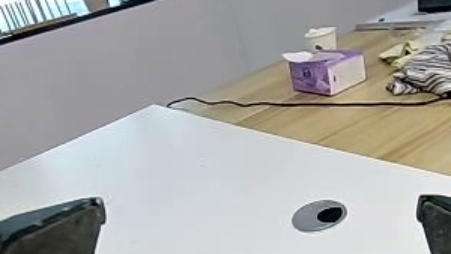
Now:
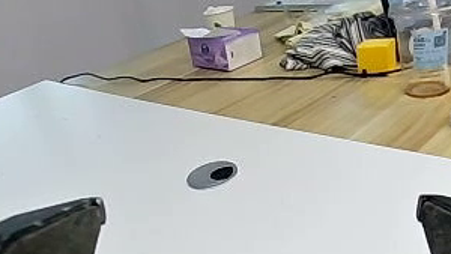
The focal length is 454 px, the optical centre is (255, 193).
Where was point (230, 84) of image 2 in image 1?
[332, 110]
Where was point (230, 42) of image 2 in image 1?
[333, 66]
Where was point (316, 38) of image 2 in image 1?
[428, 59]
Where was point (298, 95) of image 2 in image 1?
[409, 124]
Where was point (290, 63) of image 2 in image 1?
[399, 88]
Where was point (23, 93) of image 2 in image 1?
[133, 118]
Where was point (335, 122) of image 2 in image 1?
out of view
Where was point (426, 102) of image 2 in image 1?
out of view
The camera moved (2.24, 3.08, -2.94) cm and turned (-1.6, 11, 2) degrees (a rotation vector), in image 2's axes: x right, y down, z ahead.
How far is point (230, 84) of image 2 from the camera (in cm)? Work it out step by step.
Same point in image 1: (332, 110)
Lens distortion: small
With the camera's turn undone = (332, 110) rotated by (1.6, -11, -2) degrees = (241, 97)
Parallax in y = 97 − 84 = 13 px
Pixels from centre = 97 − 193 = -96 px
Depth = (focal length × move down − pixels from centre × move ahead) / parallax = (454 × 3.08 − (-96) × (-2.94)) / 13 = (1398.32 − 282.24) / 13 = 1116.08 / 13 = 85.9 cm
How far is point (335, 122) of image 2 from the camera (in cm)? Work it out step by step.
Same point in image 1: out of view, so can't triangulate
Depth ≈ 62.4 cm
